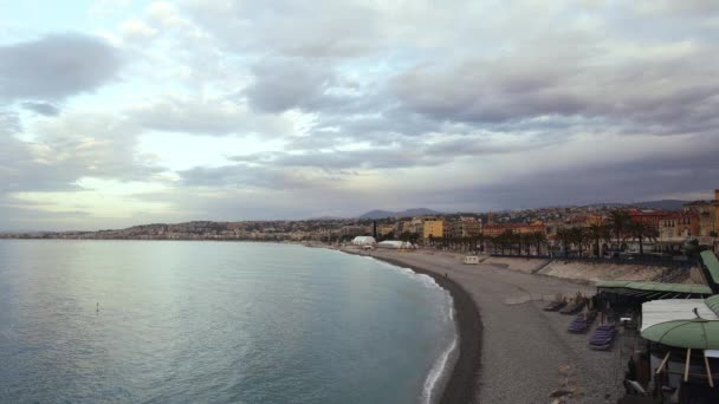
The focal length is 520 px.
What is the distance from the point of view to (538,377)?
68.3 feet

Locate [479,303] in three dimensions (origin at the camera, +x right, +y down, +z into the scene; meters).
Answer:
(9.71, 8.18, 42.12)

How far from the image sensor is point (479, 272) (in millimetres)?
69625

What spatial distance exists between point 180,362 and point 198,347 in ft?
10.9

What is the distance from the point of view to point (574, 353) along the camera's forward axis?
2361 centimetres

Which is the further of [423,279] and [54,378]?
[423,279]

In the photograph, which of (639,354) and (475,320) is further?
(475,320)

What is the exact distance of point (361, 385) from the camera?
2253 centimetres

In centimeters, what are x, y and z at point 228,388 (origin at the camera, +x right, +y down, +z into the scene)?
(-569, 811, 2267)

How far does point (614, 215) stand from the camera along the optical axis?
65.0 metres

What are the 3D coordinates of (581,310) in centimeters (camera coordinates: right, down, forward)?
(1458, 712, 3425)

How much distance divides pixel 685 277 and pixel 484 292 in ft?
53.9

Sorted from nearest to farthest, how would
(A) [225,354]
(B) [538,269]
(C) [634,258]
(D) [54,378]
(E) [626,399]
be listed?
(E) [626,399]
(D) [54,378]
(A) [225,354]
(C) [634,258]
(B) [538,269]

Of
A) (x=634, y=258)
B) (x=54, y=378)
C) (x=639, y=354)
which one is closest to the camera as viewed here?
(x=639, y=354)

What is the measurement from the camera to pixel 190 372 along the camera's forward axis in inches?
1002

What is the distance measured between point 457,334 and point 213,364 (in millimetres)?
13952

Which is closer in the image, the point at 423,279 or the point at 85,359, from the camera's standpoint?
the point at 85,359

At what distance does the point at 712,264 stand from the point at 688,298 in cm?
206

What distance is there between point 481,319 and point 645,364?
57.4ft

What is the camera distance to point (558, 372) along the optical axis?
2108cm

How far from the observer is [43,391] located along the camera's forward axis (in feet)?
74.2

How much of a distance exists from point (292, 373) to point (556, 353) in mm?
12297

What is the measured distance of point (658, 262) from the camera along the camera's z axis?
43.8 metres
